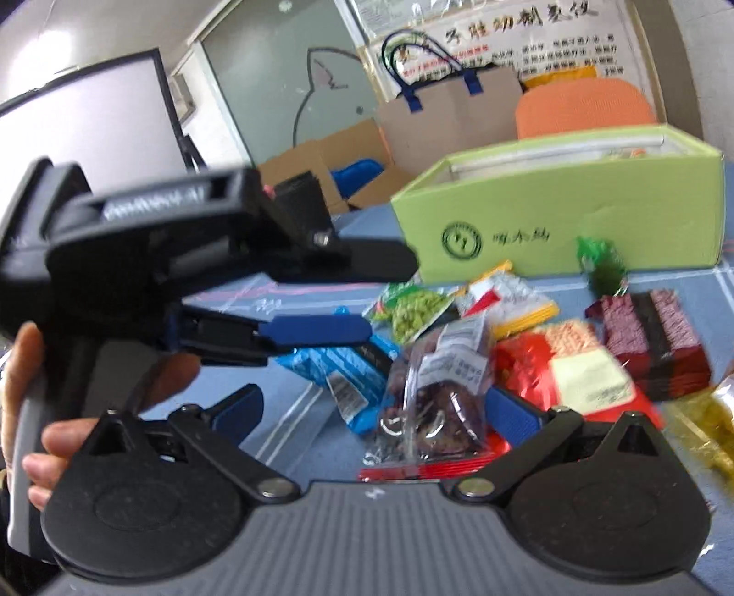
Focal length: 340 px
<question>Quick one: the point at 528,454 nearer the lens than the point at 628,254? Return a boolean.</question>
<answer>true</answer>
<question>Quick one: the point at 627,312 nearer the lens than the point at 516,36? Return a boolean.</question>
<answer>true</answer>
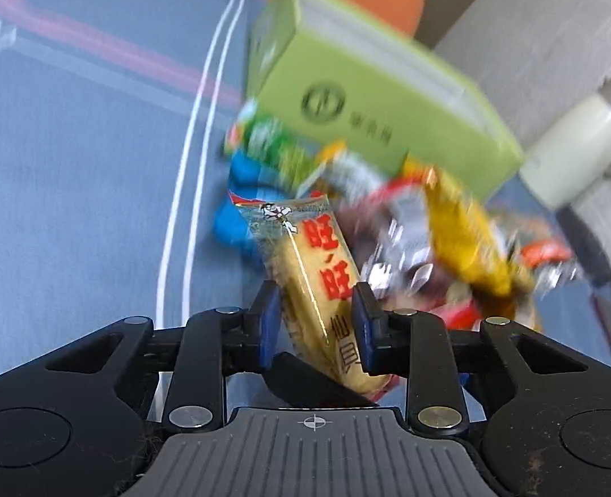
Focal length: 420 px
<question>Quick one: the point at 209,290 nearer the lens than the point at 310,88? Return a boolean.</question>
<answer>true</answer>
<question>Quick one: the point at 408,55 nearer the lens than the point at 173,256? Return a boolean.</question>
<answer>false</answer>
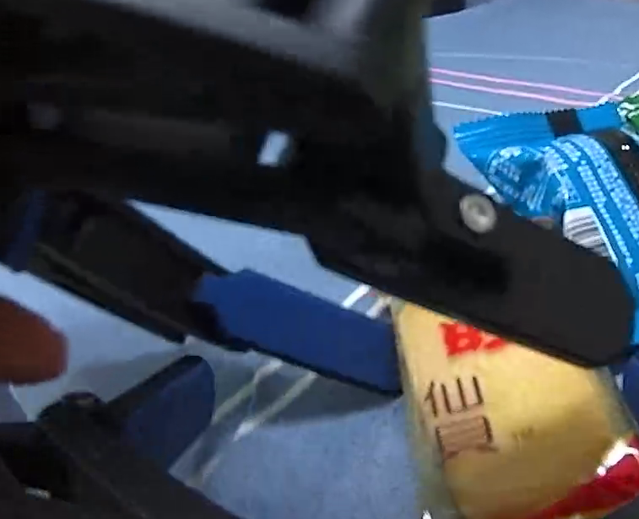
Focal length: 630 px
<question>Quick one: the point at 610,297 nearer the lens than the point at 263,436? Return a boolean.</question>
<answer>true</answer>
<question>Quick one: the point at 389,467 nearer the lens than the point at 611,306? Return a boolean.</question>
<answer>false</answer>
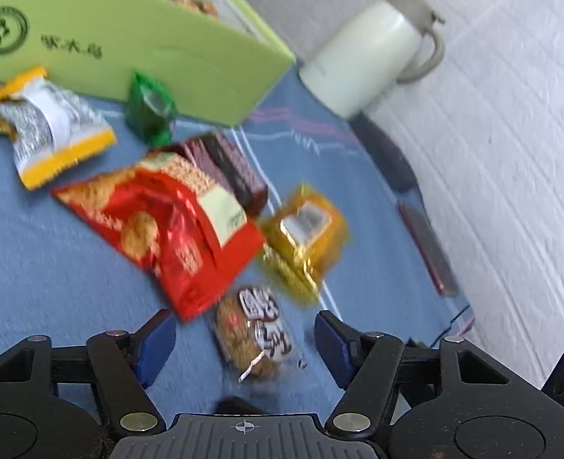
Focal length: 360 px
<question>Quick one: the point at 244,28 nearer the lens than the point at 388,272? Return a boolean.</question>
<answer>true</answer>
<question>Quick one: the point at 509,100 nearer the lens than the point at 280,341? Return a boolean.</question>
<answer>false</answer>
